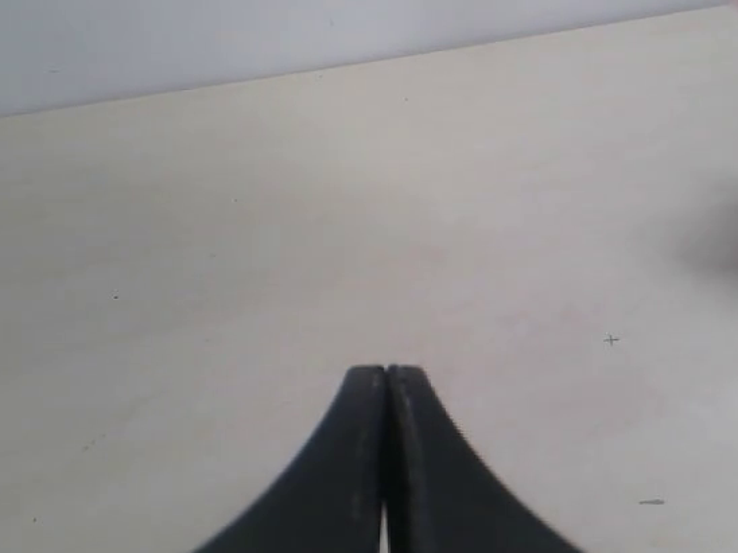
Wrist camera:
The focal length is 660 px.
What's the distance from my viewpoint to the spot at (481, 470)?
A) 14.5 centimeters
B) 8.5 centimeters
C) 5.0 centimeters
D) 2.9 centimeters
B) 8.5 centimeters
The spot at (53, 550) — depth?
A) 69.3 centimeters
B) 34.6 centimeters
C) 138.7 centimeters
B) 34.6 centimeters
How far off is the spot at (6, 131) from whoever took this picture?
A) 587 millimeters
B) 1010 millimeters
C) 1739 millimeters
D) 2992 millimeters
A) 587 millimeters
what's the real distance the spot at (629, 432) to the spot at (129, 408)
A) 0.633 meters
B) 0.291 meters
B) 0.291 meters
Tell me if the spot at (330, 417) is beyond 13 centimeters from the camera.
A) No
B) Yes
A) No
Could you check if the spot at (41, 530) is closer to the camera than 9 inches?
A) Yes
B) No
B) No
